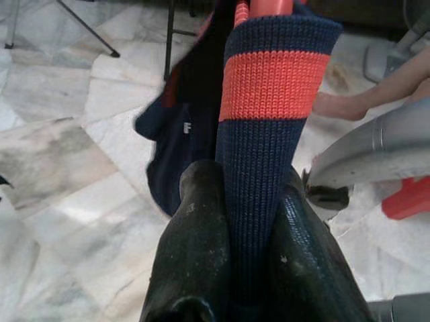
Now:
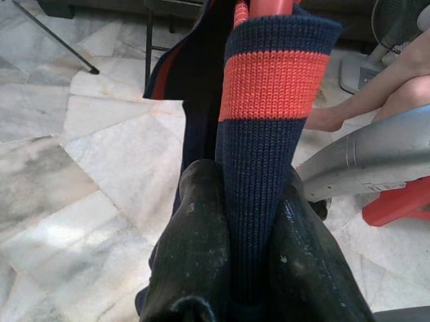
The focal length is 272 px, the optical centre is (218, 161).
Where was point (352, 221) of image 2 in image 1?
[371, 213]
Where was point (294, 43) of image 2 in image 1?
on the gripper
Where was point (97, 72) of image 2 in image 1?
[118, 55]
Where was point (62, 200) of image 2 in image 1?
[83, 180]
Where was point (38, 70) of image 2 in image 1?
[61, 52]
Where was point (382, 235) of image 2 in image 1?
[401, 228]
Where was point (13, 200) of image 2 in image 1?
[37, 178]
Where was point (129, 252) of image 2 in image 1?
[146, 233]
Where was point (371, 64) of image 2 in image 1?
[399, 52]
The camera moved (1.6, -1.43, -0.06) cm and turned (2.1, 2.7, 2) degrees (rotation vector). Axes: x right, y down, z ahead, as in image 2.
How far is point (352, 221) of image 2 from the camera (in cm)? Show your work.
Match in image 1: (371, 213)
Lens distortion: small
With the camera's turn undone = (371, 213) rotated by (-2.1, -2.7, -2) degrees = (357, 217)
Disparity in x = 357 - 352 = 5 px, too small to triangulate
Depth ~ 92.0 cm
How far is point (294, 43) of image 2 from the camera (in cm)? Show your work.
Match in image 1: it moves with the camera, so can't triangulate
Depth ~ 5.4 cm
